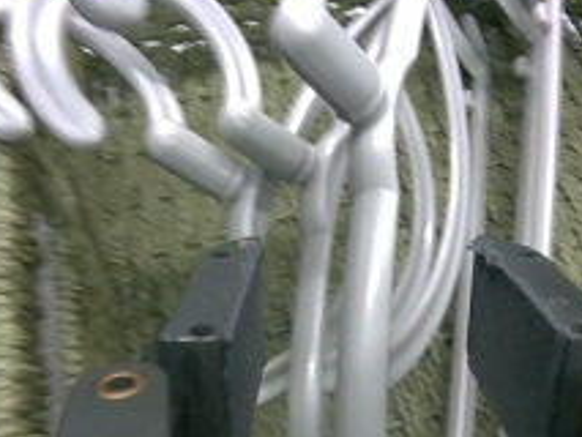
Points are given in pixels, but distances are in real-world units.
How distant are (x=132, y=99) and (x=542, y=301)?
9.54 inches

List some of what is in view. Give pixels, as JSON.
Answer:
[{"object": "grey hangers", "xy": [359, 255]}]

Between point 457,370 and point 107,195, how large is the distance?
6.26 inches

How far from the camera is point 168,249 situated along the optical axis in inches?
9.55

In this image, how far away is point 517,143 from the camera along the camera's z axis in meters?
0.262

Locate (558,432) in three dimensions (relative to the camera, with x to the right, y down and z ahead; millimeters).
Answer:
(35, 28, 74)

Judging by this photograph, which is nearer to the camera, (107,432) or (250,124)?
(107,432)

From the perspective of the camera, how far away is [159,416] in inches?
2.54

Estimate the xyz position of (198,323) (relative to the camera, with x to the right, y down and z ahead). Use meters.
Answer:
(-0.012, 0.014, 0.078)

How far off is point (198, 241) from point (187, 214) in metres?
0.014

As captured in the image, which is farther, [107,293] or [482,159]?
[482,159]

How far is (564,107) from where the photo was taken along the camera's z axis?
0.274 metres

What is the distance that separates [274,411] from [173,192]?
0.104 m

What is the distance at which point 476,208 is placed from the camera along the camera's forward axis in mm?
242

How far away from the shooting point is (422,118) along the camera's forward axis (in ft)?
0.897

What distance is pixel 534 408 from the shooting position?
3.06 inches

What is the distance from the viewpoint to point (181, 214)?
0.251 meters

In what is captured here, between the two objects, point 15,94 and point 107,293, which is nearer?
point 15,94
